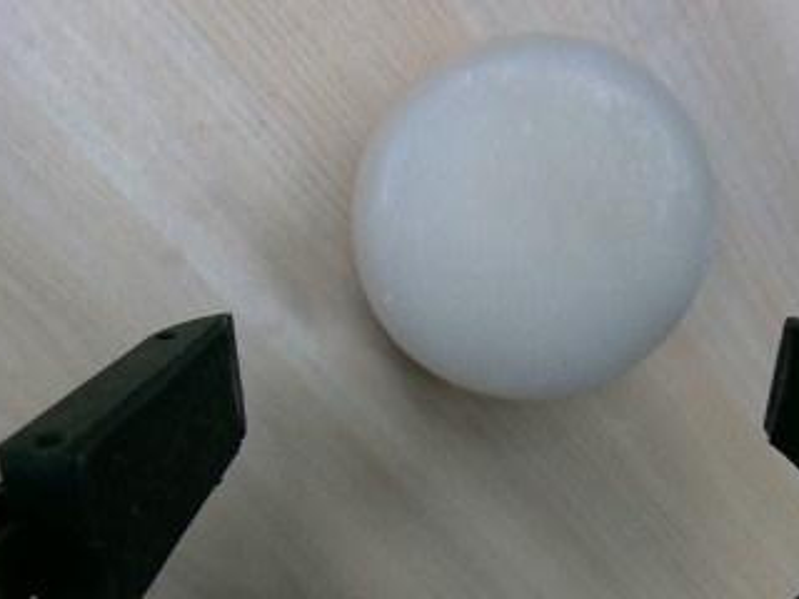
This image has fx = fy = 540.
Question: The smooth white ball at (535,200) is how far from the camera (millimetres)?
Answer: 92 millimetres

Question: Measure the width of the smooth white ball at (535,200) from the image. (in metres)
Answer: 0.064 metres

